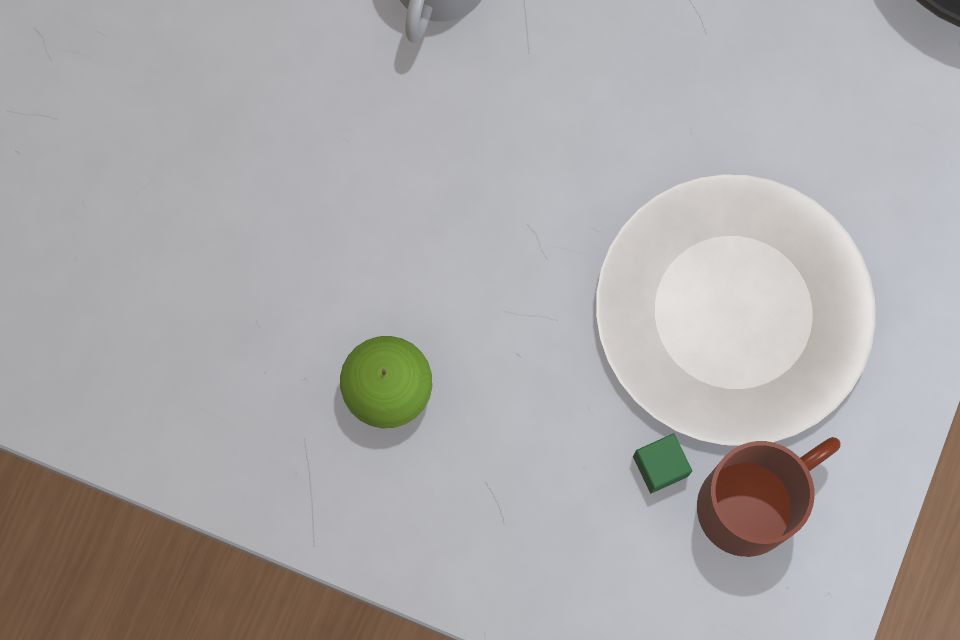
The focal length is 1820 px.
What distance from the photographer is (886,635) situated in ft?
6.511

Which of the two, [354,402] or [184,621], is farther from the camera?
[184,621]

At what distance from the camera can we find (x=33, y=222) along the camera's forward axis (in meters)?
1.326

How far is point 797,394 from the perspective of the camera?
50.71 inches

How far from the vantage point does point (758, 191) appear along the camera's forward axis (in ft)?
4.329

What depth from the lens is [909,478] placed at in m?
1.285

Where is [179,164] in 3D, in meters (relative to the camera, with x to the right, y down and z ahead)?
(-0.220, -0.114, 1.337)

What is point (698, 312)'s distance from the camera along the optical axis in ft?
4.293

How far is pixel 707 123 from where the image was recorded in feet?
4.418

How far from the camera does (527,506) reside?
127.9 centimetres

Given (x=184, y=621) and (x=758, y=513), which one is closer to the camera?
(x=758, y=513)

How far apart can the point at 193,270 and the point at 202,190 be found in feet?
0.199

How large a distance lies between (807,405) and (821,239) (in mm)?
123

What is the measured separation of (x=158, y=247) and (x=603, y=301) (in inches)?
12.75

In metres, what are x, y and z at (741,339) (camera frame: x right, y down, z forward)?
(0.187, 0.014, 1.304)

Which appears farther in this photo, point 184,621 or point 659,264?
point 184,621

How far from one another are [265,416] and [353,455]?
6.9 cm
